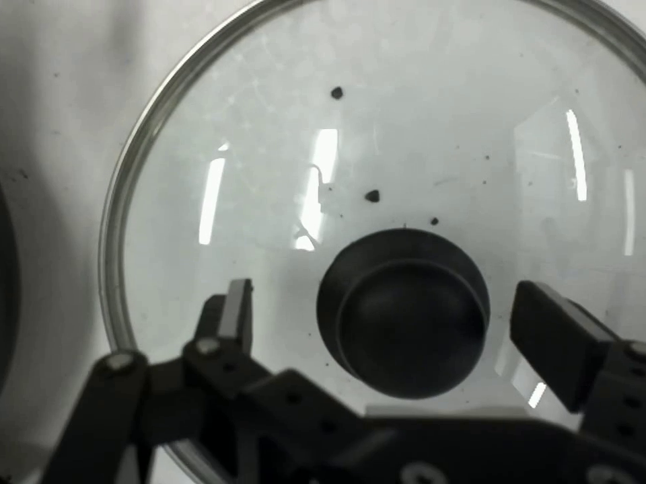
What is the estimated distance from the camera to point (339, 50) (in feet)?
0.635

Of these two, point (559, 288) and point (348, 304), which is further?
point (559, 288)

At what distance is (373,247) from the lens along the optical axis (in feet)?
0.583

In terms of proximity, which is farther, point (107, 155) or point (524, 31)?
point (107, 155)

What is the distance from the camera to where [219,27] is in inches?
7.65

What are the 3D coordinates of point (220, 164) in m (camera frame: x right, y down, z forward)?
(-0.043, -0.033, 0.204)

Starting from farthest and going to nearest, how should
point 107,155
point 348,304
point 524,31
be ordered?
1. point 107,155
2. point 524,31
3. point 348,304

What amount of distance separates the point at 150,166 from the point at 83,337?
3.50 inches

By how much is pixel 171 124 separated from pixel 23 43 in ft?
0.238

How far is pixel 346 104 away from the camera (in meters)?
0.197

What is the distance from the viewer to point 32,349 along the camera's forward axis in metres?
0.227

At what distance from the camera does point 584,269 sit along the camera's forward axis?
201mm

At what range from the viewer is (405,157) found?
0.654 ft

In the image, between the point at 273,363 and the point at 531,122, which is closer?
the point at 531,122

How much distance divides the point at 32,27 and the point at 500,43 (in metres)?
0.189

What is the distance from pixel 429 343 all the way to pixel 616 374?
5.6 cm

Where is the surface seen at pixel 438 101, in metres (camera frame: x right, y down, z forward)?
(0.044, -0.054, 0.195)

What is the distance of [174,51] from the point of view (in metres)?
0.200

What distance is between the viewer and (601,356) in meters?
0.127

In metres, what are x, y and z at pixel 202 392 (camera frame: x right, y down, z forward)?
(-0.027, 0.034, 0.110)

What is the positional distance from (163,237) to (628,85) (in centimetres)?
19.0

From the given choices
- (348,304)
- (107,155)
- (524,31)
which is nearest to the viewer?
(348,304)

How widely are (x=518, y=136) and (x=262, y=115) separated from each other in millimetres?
100
